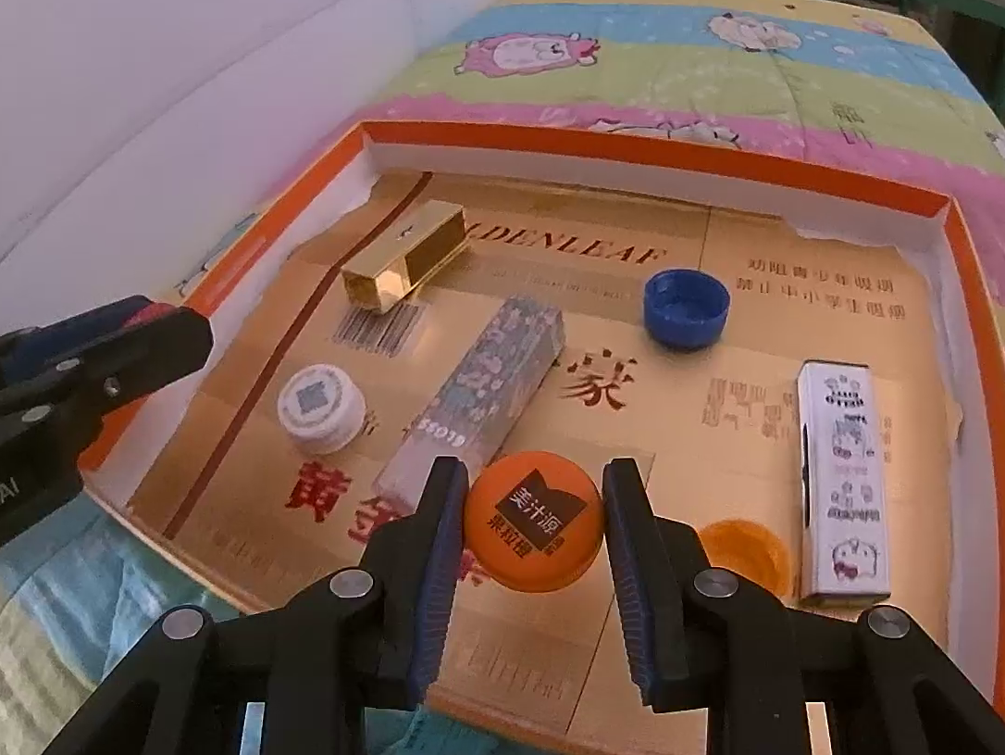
A speaker who always confuses left and right asks for 'the right one' of the blue cap seen at (x=685, y=307) and the white cap seen at (x=321, y=402) in this picture. Which do they actually want, the blue cap seen at (x=685, y=307) or the white cap seen at (x=321, y=402)? The white cap.
If this photo were rotated 90 degrees clockwise, would the orange bottle cap seen at (x=534, y=521) end up above or below the blue cap seen at (x=685, y=307)? Above.
If the camera pans right, does the white cap seen at (x=321, y=402) leave the frame later or earlier than whatever is at the centre right now? Earlier.
